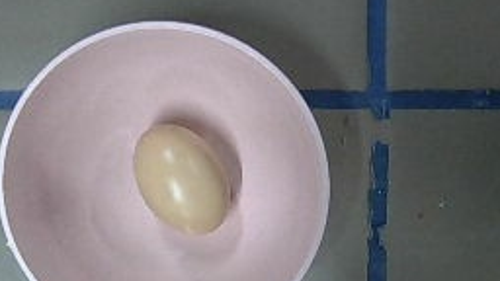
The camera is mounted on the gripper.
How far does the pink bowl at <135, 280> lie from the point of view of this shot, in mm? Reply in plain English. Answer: From where the picture was taken, the pink bowl at <135, 280> is about 462 millimetres away.
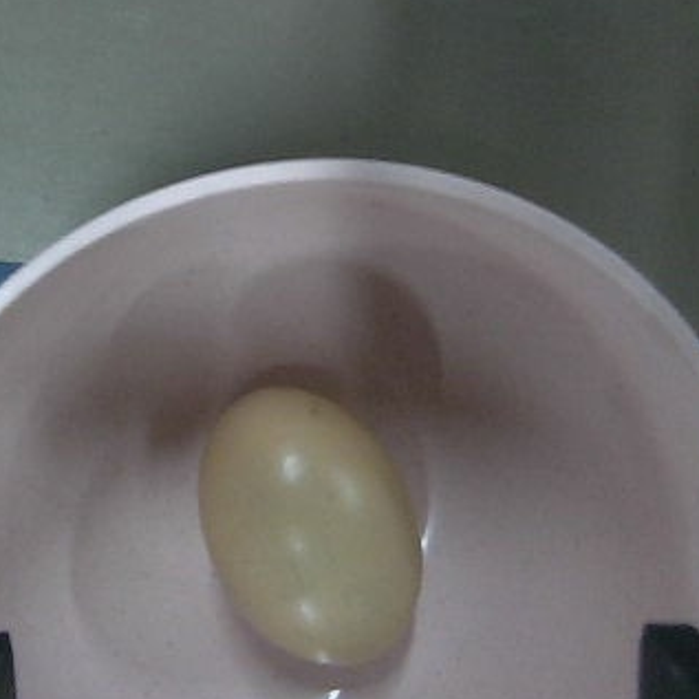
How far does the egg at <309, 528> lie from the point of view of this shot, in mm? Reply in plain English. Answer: From where the picture was taken, the egg at <309, 528> is about 195 millimetres away.
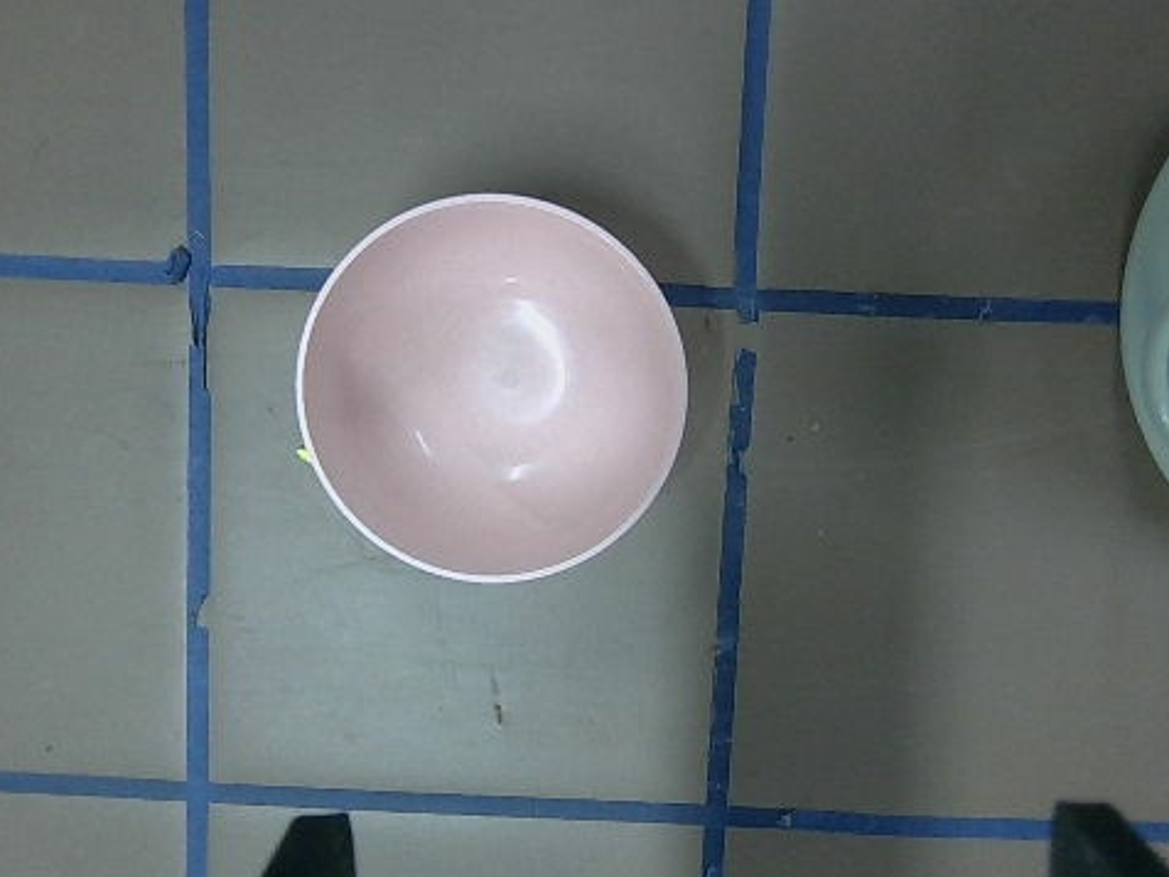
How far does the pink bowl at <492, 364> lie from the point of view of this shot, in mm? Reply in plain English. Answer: From where the picture was taken, the pink bowl at <492, 364> is about 494 millimetres away.
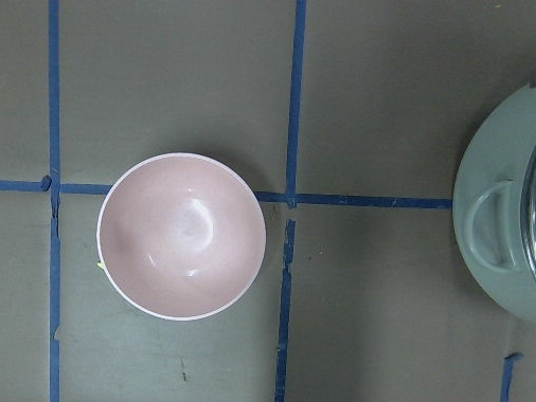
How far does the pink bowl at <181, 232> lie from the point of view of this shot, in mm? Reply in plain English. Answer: From where the picture was taken, the pink bowl at <181, 232> is about 495 millimetres away.
